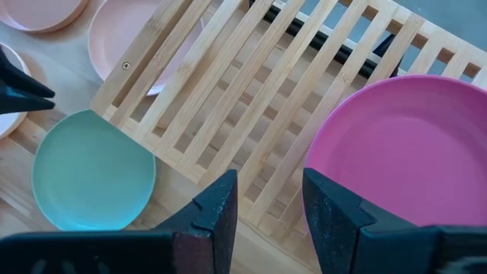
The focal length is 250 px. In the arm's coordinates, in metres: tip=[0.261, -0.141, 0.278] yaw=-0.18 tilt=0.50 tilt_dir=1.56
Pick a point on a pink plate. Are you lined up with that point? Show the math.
Pink plate: pixel (399, 144)
Where the gripper would land: (272, 174)
Gap right in the image ≈ 0.114 m
Gap up in the image ≈ 0.026 m
Image right, in the arm's axes = (cos(yaw), sin(yaw)) = (cos(-0.18), sin(-0.18)) = (0.984, -0.179)
Image up, in the arm's axes = (-sin(yaw), cos(yaw)) = (0.179, 0.984)
Move = gap right × image right + gap up × image up = 0.114 × (0.984, -0.179) + 0.026 × (0.179, 0.984) = (0.117, 0.005) m
Target = tip + move = (0.261, -0.141) + (0.117, 0.005) = (0.378, -0.136) m
Distance to move = √(0.117² + 0.005²) = 0.117 m
Lined up (within 0.02 m)? 0.117 ≥ 0.02, so no
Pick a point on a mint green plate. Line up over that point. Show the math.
Mint green plate: pixel (93, 172)
Where the gripper would land: (272, 174)
Gap right in the image ≈ -0.297 m
Gap up in the image ≈ -0.001 m
Image right, in the arm's axes = (cos(yaw), sin(yaw)) = (cos(-0.18), sin(-0.18)) = (0.984, -0.179)
Image up, in the arm's axes = (-sin(yaw), cos(yaw)) = (0.179, 0.984)
Move = gap right × image right + gap up × image up = -0.297 × (0.984, -0.179) + (-0.001) × (0.179, 0.984) = (-0.292, 0.052) m
Target = tip + move = (0.261, -0.141) + (-0.292, 0.052) = (-0.031, -0.089) m
Distance to move = √((-0.292)² + 0.052²) = 0.297 m
Already lined up (within 0.02 m)? 0.297 ≥ 0.02, so no
